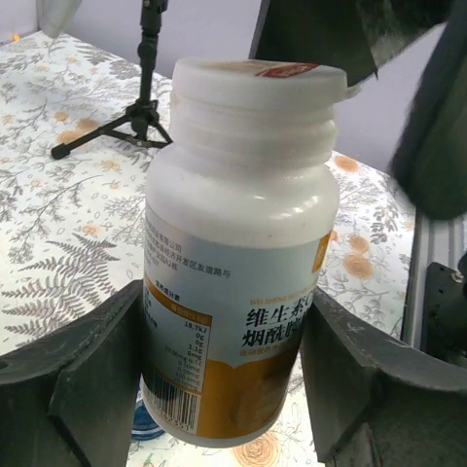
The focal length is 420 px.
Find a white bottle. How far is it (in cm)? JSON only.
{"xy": [241, 185], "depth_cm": 8.8}
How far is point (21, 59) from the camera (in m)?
0.66
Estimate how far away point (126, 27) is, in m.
0.73
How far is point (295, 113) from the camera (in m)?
0.08
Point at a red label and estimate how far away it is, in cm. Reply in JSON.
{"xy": [269, 73], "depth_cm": 8.5}
